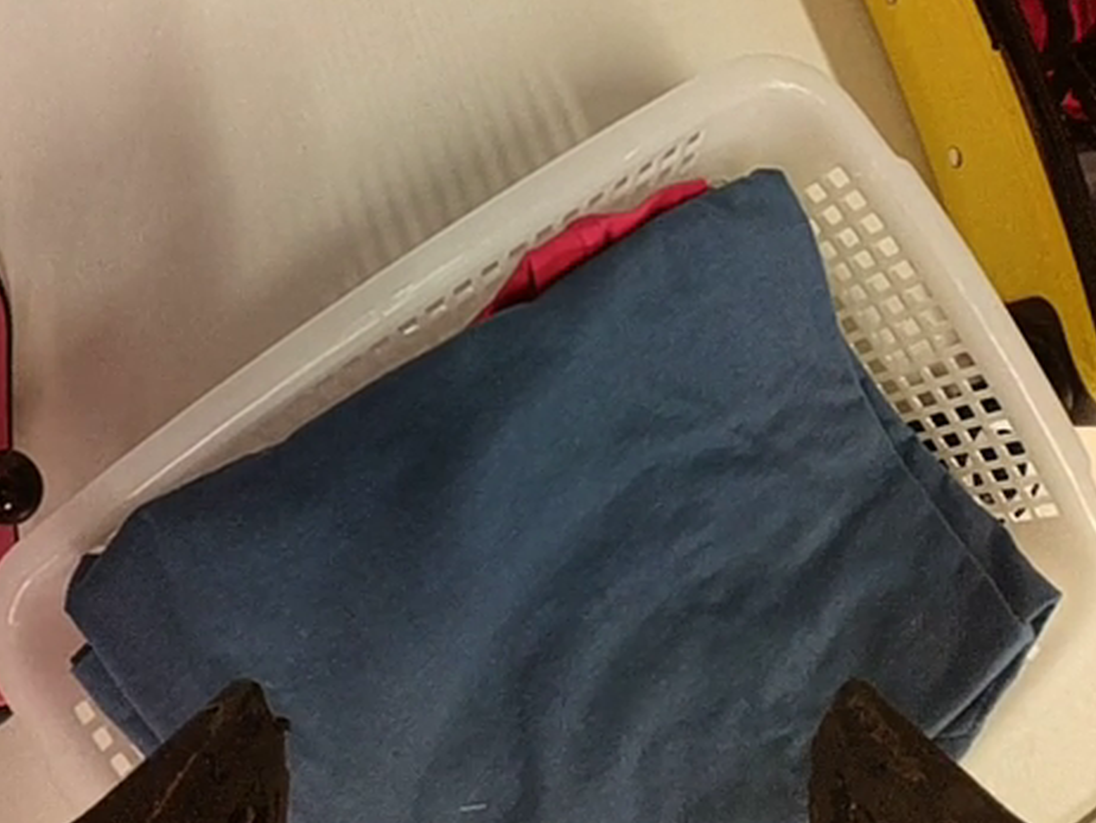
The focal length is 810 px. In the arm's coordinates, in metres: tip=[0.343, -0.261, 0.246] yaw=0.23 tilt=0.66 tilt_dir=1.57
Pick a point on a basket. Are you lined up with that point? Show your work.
Basket: pixel (532, 198)
Spot straight below the gripper: (470, 583)
Offset right in the image ≈ 0.016 m
Offset up in the image ≈ 0.115 m
Image right, in the arm's axes = (cos(yaw), sin(yaw)) = (cos(0.23), sin(0.23)) = (0.974, 0.228)
Image up, in the arm's axes = (-sin(yaw), cos(yaw)) = (-0.228, 0.974)
Move = offset right · image right + offset up · image up = 0.016 · (0.974, 0.228) + 0.115 · (-0.228, 0.974) = (-0.011, 0.116) m
New position = tip + move = (0.343, -0.261) + (-0.011, 0.116) = (0.332, -0.145) m
Distance to move = √((-0.011)² + 0.116²) = 0.117 m
Lined up (within 0.02 m)? 0.117 ≥ 0.02, so no
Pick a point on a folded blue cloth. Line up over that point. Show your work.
Folded blue cloth: pixel (580, 518)
Spot straight below the gripper: (470, 583)
Offset right in the image ≈ 0.036 m
Offset up in the image ≈ 0.019 m
Image right, in the arm's axes = (cos(yaw), sin(yaw)) = (cos(0.23), sin(0.23)) = (0.974, 0.228)
Image up, in the arm's axes = (-sin(yaw), cos(yaw)) = (-0.228, 0.974)
Move = offset right · image right + offset up · image up = 0.036 · (0.974, 0.228) + 0.019 · (-0.228, 0.974) = (0.031, 0.027) m
New position = tip + move = (0.343, -0.261) + (0.031, 0.027) = (0.374, -0.234) m
Distance to move = √(0.031² + 0.027²) = 0.041 m
Lined up already (within 0.02 m)? 0.041 ≥ 0.02, so no
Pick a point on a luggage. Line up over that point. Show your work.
Luggage: pixel (935, 67)
Spot straight below the gripper: (470, 583)
Offset right in the image ≈ 0.211 m
Offset up in the image ≈ 0.212 m
Image right, in the arm's axes = (cos(yaw), sin(yaw)) = (cos(0.23), sin(0.23)) = (0.974, 0.228)
Image up, in the arm's axes = (-sin(yaw), cos(yaw)) = (-0.228, 0.974)
Move = offset right · image right + offset up · image up = 0.211 · (0.974, 0.228) + 0.212 · (-0.228, 0.974) = (0.157, 0.255) m
New position = tip + move = (0.343, -0.261) + (0.157, 0.255) = (0.500, -0.006) m
Distance to move = √(0.157² + 0.255²) = 0.299 m
Lined up already (within 0.02 m)? 0.299 ≥ 0.02, so no
